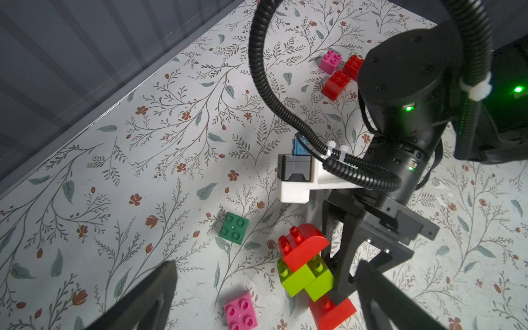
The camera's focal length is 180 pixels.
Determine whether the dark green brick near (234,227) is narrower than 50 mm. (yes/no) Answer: yes
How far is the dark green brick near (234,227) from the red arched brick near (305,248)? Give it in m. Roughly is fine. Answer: 0.10 m
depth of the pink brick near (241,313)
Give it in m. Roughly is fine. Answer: 0.21 m
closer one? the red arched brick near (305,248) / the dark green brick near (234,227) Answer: the red arched brick
